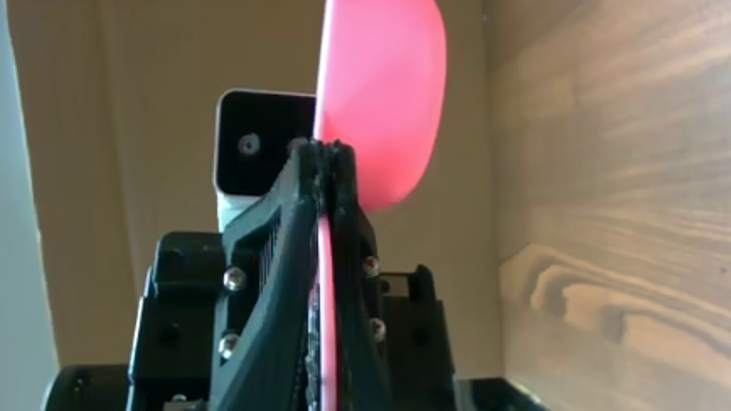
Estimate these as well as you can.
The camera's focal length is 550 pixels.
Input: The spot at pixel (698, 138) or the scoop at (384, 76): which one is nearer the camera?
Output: The scoop at (384, 76).
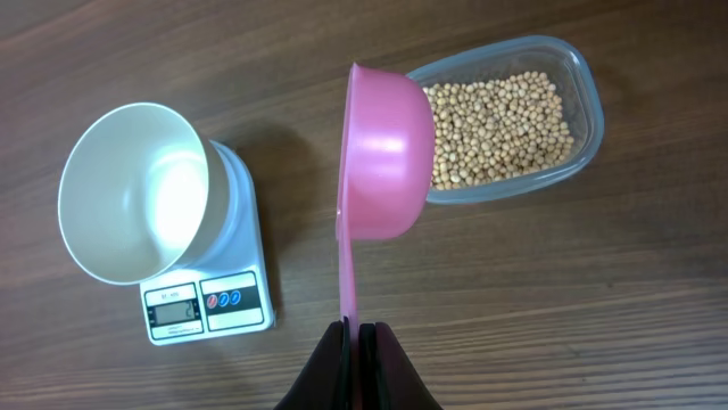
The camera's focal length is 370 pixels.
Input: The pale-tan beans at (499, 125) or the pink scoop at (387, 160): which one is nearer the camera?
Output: The pink scoop.
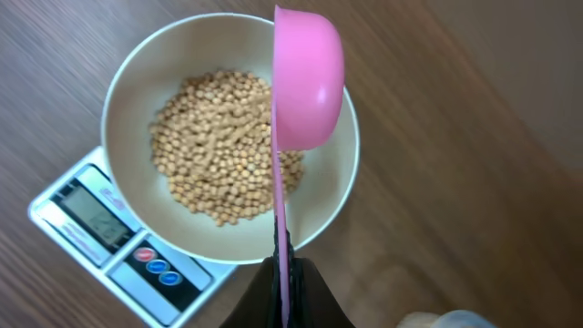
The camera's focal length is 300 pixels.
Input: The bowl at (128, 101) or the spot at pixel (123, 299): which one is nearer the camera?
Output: The bowl at (128, 101).
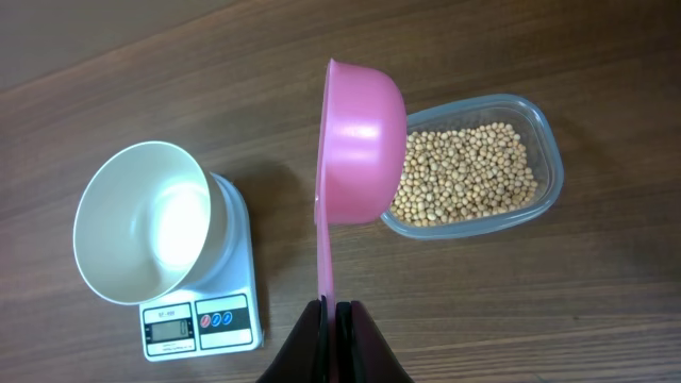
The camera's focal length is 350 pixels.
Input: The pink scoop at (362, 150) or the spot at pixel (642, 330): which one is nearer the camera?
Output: The pink scoop at (362, 150).
